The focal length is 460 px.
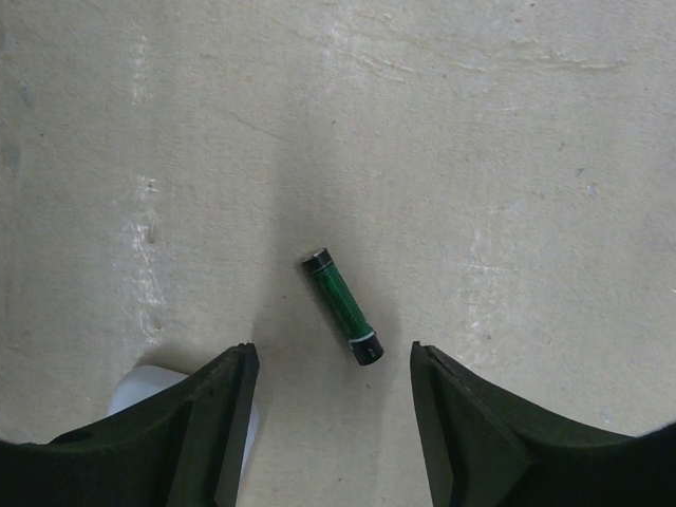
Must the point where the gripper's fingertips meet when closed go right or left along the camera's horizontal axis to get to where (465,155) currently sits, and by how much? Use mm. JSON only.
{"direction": "right", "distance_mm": 45}

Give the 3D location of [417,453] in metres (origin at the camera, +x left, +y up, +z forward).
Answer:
(-0.031, -0.078, 0.176)

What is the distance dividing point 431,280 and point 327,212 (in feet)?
0.145

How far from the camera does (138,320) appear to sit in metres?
0.159

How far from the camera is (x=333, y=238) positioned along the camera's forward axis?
159 millimetres

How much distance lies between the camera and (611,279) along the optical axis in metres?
0.169

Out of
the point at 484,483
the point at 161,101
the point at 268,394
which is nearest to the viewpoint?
the point at 484,483

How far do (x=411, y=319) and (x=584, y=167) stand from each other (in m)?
0.081

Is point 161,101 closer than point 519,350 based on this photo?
Yes

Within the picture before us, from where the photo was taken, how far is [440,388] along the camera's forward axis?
103 mm

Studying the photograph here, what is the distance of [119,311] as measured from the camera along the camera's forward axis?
0.158 m

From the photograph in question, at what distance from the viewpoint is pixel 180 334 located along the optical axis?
161mm

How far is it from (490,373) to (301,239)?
0.088 meters

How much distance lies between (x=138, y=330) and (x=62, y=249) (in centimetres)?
3.7

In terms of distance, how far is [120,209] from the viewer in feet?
0.499

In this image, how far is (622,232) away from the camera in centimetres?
16.6

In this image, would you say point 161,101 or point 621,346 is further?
point 621,346

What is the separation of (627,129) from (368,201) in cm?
9.5

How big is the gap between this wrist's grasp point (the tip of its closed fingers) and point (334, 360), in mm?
22

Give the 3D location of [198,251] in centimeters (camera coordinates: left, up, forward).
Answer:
(4.8, 0.1, 15.6)

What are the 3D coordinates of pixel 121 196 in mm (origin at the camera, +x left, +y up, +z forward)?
(71, 19, 151)

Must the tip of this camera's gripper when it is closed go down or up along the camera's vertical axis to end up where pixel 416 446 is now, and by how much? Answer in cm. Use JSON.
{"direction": "down", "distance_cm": 4.6}

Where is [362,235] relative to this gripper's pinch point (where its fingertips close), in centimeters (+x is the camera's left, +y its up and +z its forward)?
(-1.0, 3.5, 1.1)

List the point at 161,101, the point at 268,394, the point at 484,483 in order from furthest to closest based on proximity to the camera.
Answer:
the point at 268,394 > the point at 161,101 > the point at 484,483

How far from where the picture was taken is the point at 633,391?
0.586 feet

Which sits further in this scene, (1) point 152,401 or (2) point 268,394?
(2) point 268,394

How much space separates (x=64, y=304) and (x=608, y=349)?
200 mm
